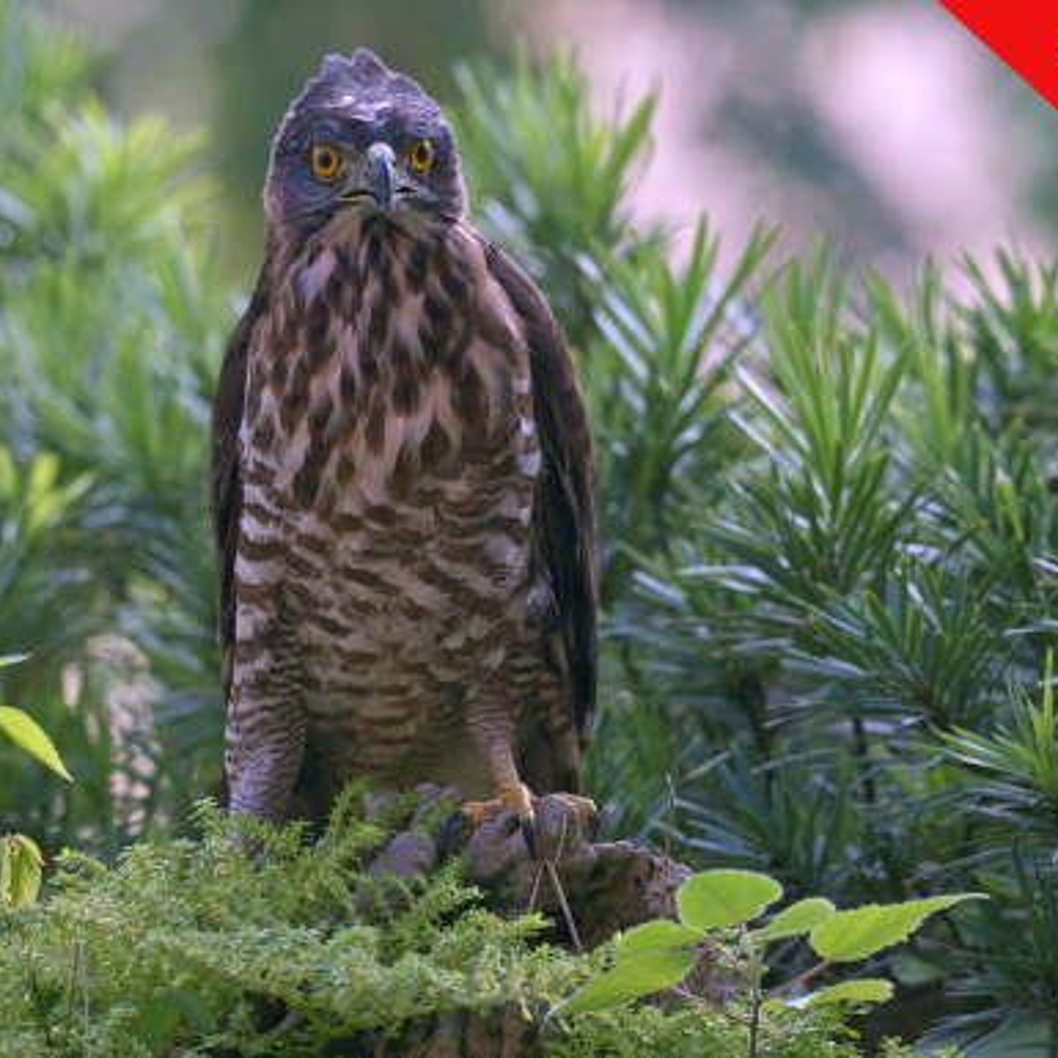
> Range to the bird of prey? Answer in centimetres.
77.4
> Is point (59, 342) farther from the camera than point (141, 803)?
yes
> Guess how far point (413, 416) is from the lens. Answer in centimetres.
77.1
> The bird of prey at (399, 485) is how far from point (141, 803)? Answer in centimetres.
21.9
> How long would a straight line from point (59, 342) to point (388, 410) be? Answer in centimetres.
40.1
> Where along the depth axis is point (388, 410), counting from the camera? Answer in centimetres.
77.1
